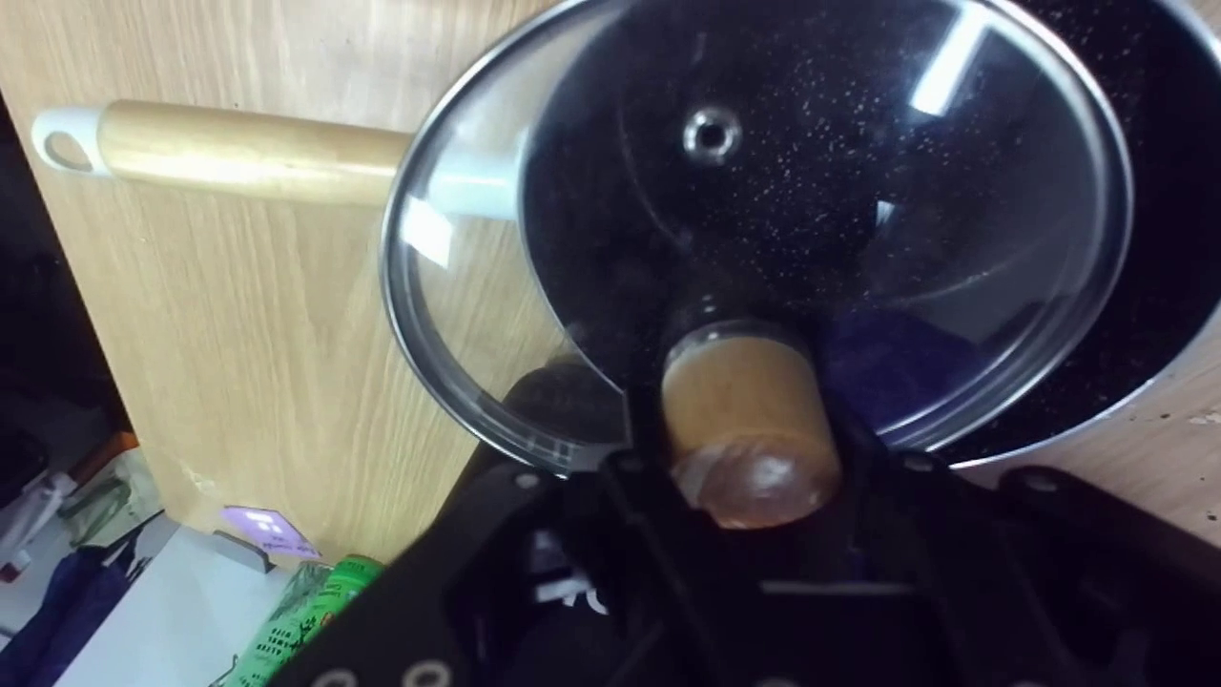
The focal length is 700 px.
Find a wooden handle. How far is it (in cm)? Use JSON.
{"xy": [756, 459], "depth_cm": 14.4}
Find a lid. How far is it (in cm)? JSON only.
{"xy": [824, 168], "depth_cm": 15.4}
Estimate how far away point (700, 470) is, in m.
0.147
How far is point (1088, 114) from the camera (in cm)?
14.1
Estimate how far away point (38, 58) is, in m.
0.336
